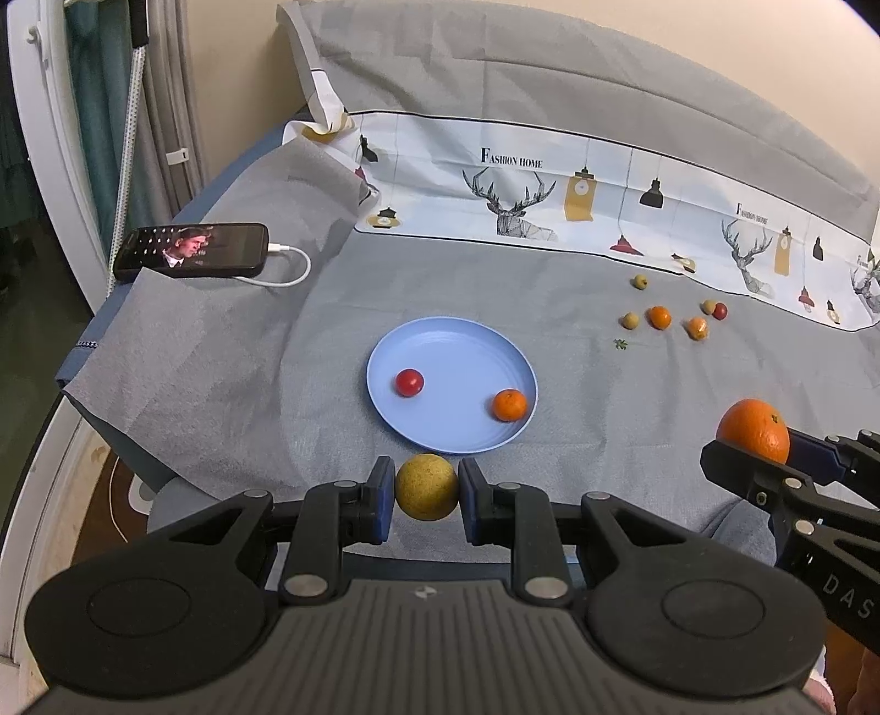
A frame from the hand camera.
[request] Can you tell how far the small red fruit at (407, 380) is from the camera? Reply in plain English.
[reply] Depth: 45.7 cm.
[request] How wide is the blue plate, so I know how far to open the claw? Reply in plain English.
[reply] Just about 19.8 cm.
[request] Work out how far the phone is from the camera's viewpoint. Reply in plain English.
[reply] Around 34.7 cm.
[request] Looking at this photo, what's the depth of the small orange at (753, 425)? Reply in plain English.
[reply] It's 12.6 cm away.
